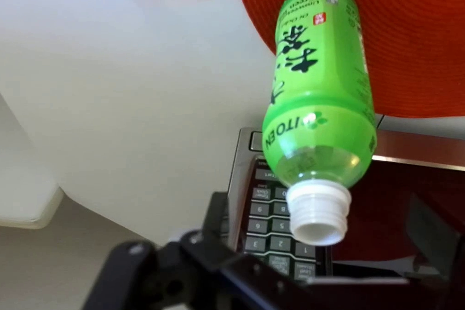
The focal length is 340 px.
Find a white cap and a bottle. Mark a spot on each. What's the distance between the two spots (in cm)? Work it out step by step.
White cap: at (318, 197), depth ≈ 15.6 cm
Bottle: at (318, 125), depth ≈ 16.7 cm
Difference across the image ≈ 3.4 cm
Depth difference = 16.7 - 15.6 = 1.1 cm
Total distance = sqrt(difference across the image^2 + depth difference^2) = sqrt(3.4^2 + 1.1^2) = 3.6 cm
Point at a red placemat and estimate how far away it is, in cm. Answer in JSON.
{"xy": [459, 51], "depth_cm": 29.2}
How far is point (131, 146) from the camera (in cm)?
46.4
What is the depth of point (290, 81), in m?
0.187
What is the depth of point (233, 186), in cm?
31.1
